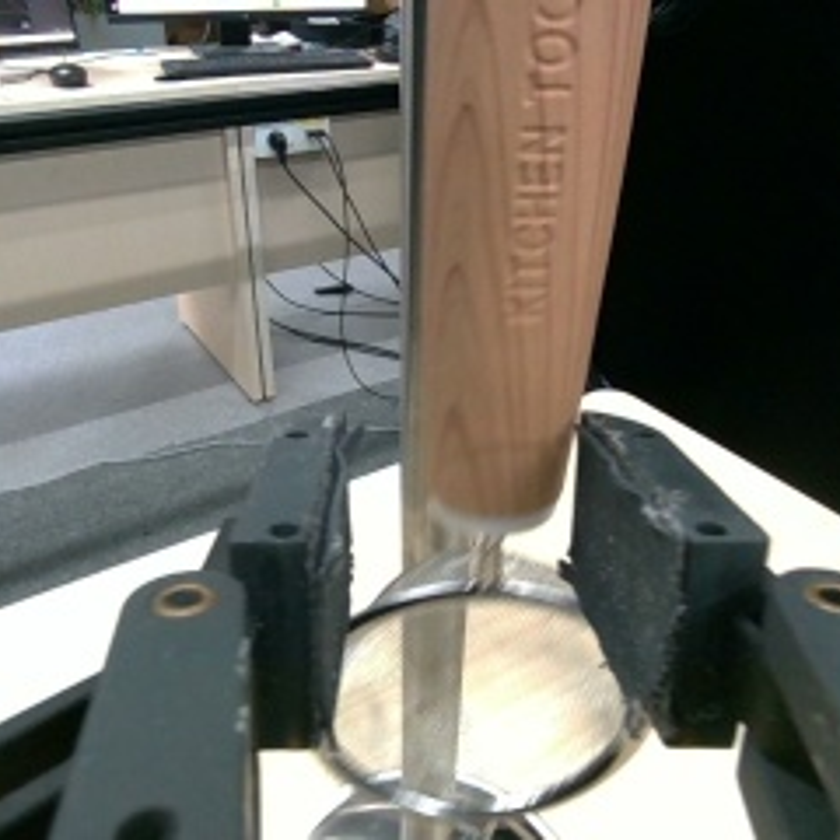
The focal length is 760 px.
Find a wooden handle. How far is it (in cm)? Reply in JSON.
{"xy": [530, 61], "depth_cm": 7.8}
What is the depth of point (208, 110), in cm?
112.9
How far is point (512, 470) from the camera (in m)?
0.100
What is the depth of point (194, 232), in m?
1.621
